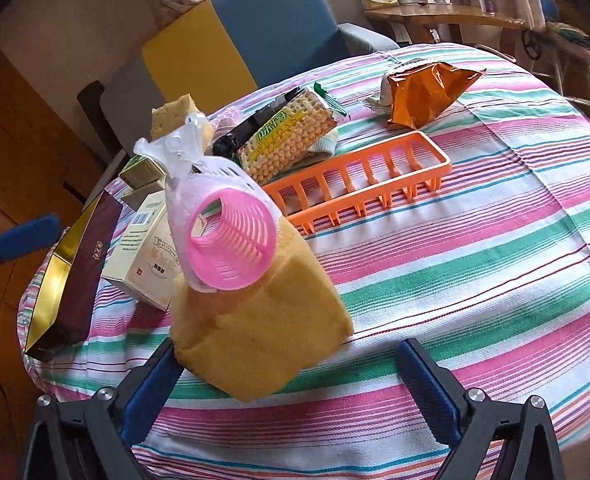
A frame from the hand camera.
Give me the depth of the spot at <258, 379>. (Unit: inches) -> 4 in
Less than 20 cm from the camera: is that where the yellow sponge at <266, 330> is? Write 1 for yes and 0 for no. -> 1
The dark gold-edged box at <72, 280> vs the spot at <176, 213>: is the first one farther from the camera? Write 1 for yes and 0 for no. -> 1
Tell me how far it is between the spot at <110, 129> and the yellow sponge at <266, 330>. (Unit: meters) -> 1.43 m
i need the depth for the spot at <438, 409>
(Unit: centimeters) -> 6 cm
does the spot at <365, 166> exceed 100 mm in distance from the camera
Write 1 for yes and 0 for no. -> 1
